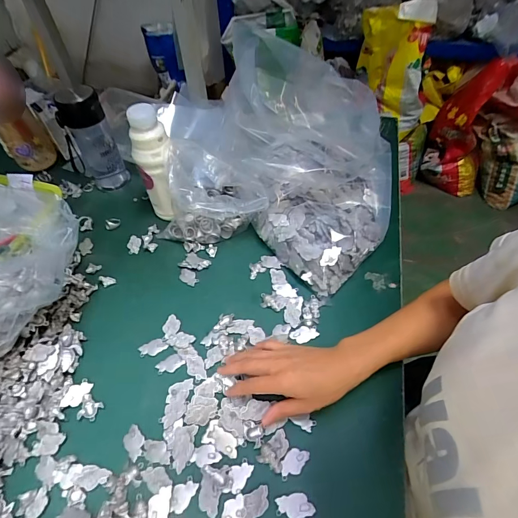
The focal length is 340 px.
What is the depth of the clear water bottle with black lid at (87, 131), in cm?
63.2
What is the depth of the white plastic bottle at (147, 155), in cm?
56.4
